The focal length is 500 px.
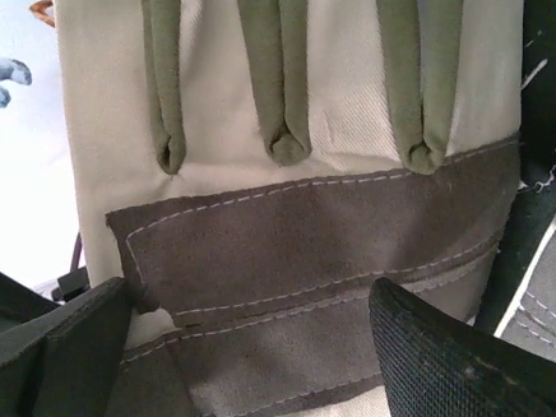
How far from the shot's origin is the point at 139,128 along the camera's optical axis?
0.411 feet

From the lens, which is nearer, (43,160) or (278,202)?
(278,202)

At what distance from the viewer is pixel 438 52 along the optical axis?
0.121 meters

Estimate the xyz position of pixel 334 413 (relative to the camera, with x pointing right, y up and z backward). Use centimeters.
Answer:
(1.7, -6.2, -14.8)

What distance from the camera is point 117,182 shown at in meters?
0.128

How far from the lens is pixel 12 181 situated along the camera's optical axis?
638 mm

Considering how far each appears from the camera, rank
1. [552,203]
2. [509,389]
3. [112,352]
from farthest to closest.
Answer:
1. [552,203]
2. [112,352]
3. [509,389]

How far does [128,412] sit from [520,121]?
143 mm

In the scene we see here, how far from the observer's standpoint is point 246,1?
11.7cm

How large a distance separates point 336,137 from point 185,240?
4.8 cm

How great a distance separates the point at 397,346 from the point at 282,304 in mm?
34

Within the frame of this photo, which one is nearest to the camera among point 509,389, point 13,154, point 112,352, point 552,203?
point 509,389

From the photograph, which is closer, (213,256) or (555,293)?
(213,256)

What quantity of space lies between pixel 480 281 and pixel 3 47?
1.868 ft

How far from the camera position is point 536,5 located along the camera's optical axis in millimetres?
138

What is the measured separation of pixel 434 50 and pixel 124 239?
9.2 centimetres

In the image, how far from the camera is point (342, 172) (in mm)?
137

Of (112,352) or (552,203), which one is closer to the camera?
(112,352)

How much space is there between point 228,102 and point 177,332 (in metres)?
0.064

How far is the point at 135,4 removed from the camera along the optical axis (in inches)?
4.64

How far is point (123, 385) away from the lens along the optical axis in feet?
0.444

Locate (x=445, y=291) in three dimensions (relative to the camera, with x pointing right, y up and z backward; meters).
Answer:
(0.052, -0.026, -0.155)

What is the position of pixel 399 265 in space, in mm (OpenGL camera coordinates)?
(35, -17, -145)
